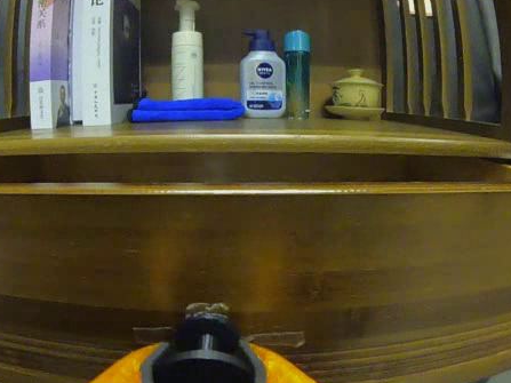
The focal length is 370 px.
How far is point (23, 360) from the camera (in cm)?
16.0
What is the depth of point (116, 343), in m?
0.154
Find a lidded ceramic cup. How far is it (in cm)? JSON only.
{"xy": [356, 93], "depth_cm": 47.0}
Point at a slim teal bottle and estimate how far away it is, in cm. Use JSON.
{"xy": [295, 73], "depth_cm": 46.8}
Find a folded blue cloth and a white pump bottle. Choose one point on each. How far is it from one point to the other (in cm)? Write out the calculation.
Folded blue cloth: at (186, 105), depth ≈ 42.7 cm
White pump bottle: at (186, 54), depth ≈ 46.0 cm
Difference in the image plane ≈ 9.3 cm
Depth difference = 46.0 - 42.7 = 3.3 cm
Total distance = √(difference in the image plane² + depth difference²) = √(9.3² + 3.3²) = 9.9 cm
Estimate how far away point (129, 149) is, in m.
0.262
